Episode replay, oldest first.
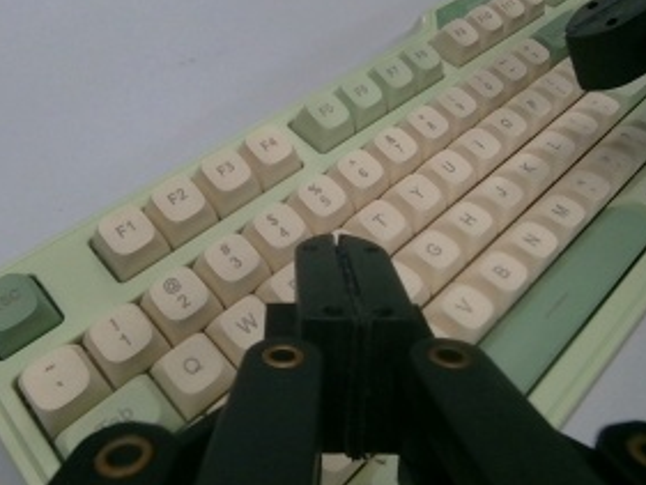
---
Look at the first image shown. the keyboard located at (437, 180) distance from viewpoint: 182 millimeters
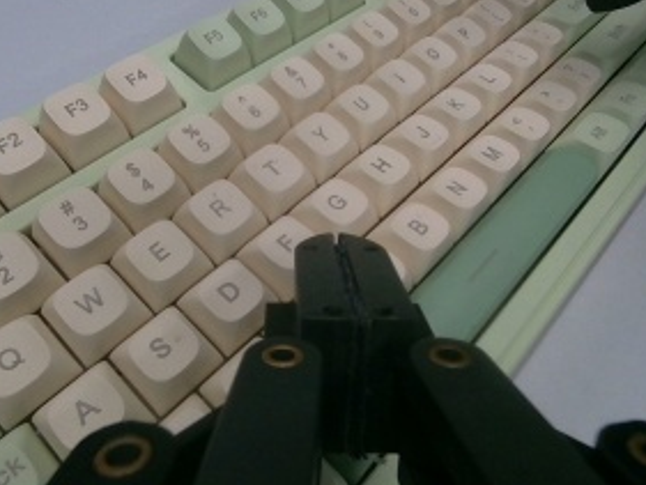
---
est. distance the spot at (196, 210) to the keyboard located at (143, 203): 13 millimeters
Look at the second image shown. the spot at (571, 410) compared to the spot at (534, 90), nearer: the spot at (571, 410)
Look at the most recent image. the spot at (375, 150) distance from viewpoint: 143 millimeters
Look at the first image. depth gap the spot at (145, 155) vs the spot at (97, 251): 67 millimeters
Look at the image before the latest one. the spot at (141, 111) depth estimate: 235 millimeters
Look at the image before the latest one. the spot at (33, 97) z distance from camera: 235 millimeters
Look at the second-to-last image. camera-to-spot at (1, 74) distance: 243 millimeters
